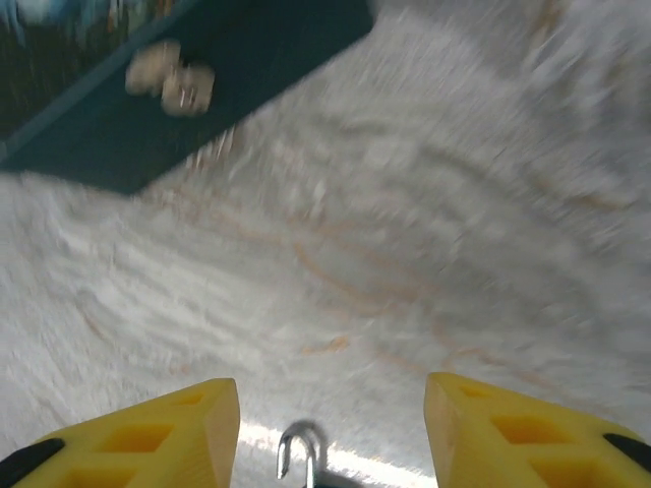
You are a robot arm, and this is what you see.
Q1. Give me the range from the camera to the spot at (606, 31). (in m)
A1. Looks like 0.155 m.

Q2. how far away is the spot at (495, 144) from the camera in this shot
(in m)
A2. Estimated at 0.165 m.

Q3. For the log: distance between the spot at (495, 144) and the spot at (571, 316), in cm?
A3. Best guess: 7.4 cm.

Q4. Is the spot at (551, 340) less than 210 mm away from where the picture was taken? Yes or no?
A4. Yes

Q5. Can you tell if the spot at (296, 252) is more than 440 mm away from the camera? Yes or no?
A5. No

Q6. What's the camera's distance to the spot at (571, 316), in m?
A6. Roughly 0.151 m.

